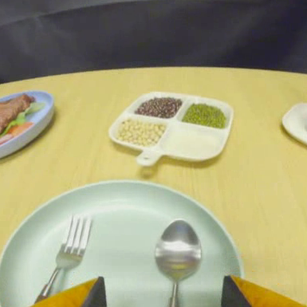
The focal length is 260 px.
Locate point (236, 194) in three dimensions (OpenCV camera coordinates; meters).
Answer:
(0.091, 0.052, 0.270)

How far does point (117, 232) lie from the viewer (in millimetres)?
232

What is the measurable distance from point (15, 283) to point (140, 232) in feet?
0.436

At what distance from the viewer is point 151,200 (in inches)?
9.80

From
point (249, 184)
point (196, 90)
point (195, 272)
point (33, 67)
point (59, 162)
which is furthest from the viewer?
point (33, 67)

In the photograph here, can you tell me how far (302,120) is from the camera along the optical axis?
1.214ft

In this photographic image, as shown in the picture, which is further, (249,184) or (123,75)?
(123,75)

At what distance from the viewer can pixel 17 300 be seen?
16.1cm

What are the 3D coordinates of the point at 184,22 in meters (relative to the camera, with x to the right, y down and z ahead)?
(0.080, -0.426, 0.634)

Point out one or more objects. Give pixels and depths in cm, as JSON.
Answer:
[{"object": "silver fork", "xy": [67, 254], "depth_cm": 21.1}, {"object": "pale green plate", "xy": [124, 216], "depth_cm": 24.6}, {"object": "spoon", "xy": [175, 275], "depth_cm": 18.9}]

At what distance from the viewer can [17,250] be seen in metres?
0.197

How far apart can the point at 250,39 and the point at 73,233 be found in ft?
2.425

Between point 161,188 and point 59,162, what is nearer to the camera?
point 161,188

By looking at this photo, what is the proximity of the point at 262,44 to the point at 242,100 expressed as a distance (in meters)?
0.382

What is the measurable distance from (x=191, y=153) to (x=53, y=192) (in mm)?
177

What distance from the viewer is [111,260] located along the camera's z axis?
8.20 inches

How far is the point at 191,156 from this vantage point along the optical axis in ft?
0.999

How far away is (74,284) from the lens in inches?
7.40
